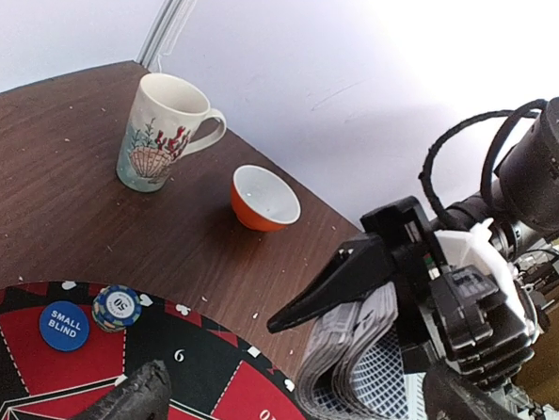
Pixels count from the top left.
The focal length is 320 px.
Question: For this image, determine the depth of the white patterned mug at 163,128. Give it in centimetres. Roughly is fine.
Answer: Approximately 33 centimeters.

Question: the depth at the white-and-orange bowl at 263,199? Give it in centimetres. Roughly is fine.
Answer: Approximately 51 centimeters.

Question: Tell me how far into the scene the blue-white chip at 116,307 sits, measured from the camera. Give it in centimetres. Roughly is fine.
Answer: Approximately 25 centimeters.

